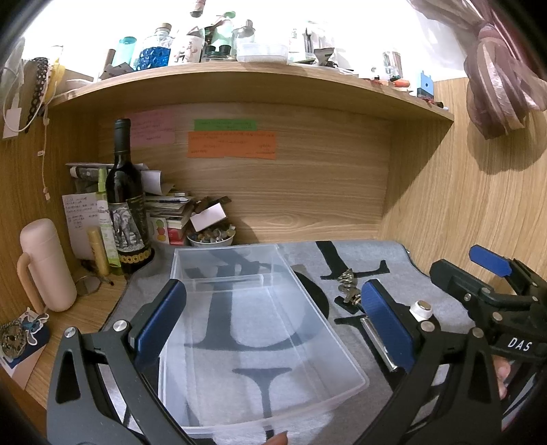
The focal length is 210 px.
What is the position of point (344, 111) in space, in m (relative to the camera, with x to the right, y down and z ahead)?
(0.166, -0.241, 0.401)

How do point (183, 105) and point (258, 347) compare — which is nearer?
point (258, 347)

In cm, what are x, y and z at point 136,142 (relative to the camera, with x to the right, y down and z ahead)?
(-30.7, -17.7, 38.8)

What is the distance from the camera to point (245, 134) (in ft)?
1.336

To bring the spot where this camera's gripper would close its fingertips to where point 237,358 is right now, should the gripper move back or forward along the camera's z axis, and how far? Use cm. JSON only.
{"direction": "forward", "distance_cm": 7.6}

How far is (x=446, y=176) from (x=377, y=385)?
0.365 meters

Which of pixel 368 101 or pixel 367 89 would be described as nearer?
pixel 367 89

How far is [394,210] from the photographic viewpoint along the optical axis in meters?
0.455

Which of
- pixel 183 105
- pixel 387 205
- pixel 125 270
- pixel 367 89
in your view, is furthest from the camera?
pixel 387 205

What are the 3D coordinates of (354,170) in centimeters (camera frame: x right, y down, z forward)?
(20.2, -11.6, 46.4)

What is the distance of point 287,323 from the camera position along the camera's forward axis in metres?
0.266

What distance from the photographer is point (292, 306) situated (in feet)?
0.874

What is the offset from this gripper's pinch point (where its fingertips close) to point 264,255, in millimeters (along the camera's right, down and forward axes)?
(-8, 22, 195)

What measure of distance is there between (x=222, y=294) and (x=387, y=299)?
0.900ft

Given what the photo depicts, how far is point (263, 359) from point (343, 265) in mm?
261

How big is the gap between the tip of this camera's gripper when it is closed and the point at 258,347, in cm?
15.6

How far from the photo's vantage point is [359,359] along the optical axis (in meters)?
0.192

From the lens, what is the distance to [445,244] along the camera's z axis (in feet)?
1.001

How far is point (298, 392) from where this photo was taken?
161 millimetres

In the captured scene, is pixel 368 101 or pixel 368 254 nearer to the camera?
pixel 368 101

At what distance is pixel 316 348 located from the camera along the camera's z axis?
202mm

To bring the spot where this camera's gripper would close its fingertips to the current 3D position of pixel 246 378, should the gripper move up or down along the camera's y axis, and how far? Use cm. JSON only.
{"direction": "down", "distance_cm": 13.8}

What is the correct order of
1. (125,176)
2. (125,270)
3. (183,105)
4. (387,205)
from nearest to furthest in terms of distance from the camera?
1. (125,176)
2. (125,270)
3. (183,105)
4. (387,205)

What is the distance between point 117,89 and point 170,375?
0.388m

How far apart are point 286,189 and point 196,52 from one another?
1.062ft

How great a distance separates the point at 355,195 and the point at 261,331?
38.2cm

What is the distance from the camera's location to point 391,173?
45.2 centimetres
